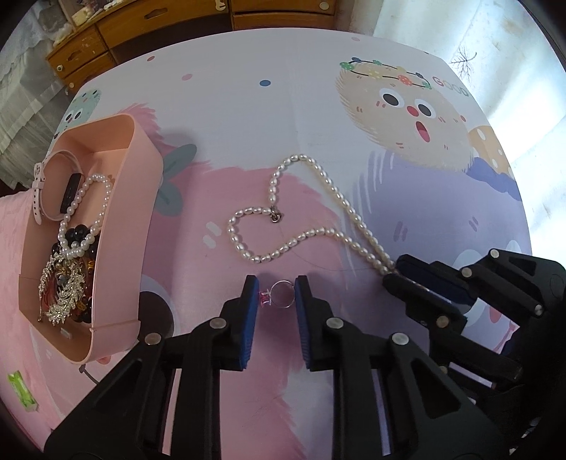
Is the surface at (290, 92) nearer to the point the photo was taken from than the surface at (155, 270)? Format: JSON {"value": false}
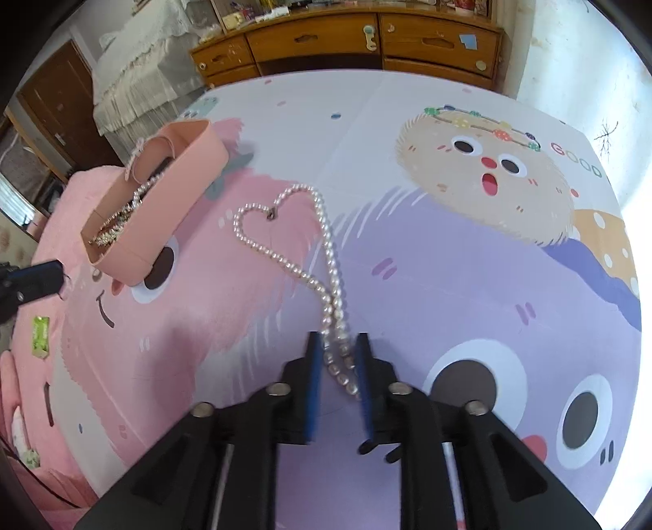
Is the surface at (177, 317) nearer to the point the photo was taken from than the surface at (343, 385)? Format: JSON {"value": false}
